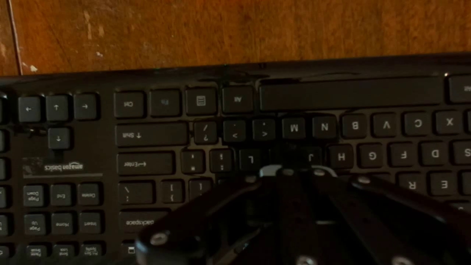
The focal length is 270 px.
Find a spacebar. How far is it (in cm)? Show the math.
Position in the image: (391, 92)
Opposite edges: (260, 98), (443, 90)
Span in the image = sqrt((443 - 260)^2 + (98 - 90)^2) = 183 px
Actual span ≈ 11.2 cm
Depth = focal length * actual span / span in the image = 270 * 11.2 / 183 = 16.5 cm
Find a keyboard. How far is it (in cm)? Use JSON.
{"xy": [123, 140], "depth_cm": 17.7}
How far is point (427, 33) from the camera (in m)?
0.180
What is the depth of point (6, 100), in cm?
18.1
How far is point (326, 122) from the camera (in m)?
0.170
